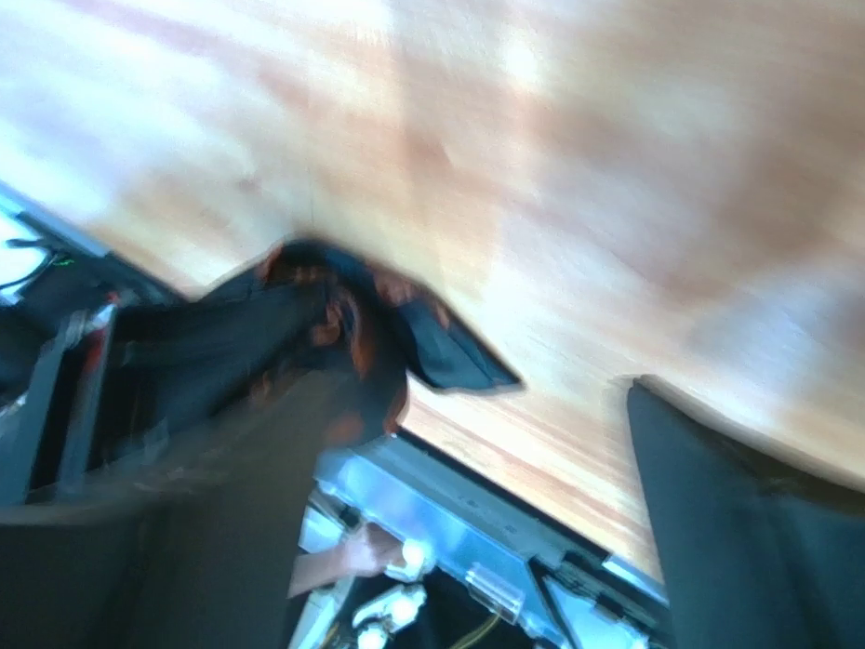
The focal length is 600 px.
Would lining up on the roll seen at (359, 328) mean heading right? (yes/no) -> No.
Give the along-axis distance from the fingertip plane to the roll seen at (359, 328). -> About 0.053 meters.
